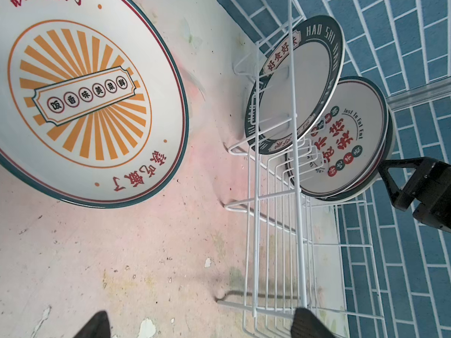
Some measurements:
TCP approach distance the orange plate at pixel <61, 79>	16.9 cm.
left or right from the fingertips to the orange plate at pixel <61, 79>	Left.
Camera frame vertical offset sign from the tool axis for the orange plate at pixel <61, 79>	Up.
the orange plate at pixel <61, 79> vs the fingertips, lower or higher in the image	Higher.
